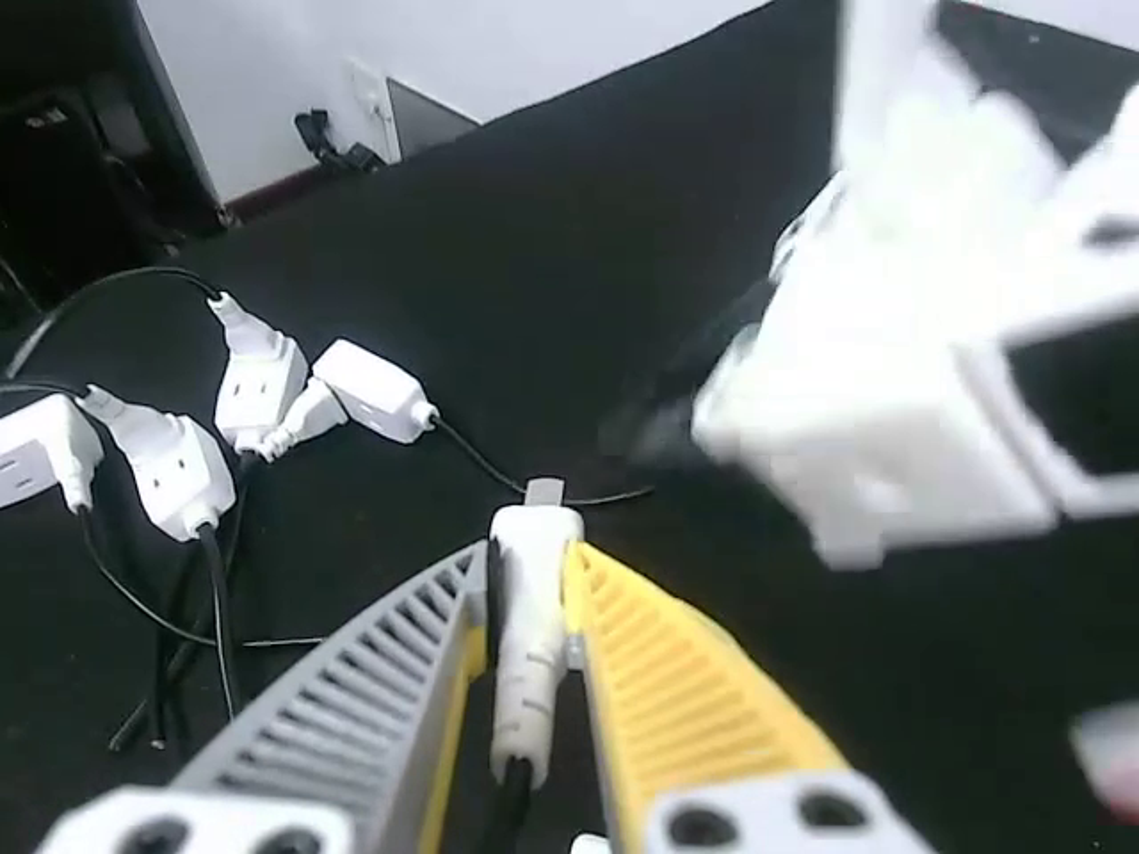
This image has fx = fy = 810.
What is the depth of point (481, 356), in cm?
38.5
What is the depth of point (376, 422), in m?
0.347
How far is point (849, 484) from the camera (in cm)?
13.9
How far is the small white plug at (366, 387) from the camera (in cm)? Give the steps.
Actual span ≈ 5.9 cm
Edges: (318, 361), (432, 423)
Span in pixels = √((432 − 318)² + (423 − 361)²) = 130 px
Distance = focal length × actual span ÷ span in pixels = 810 × 5.9 ÷ 130 = 36.8 cm
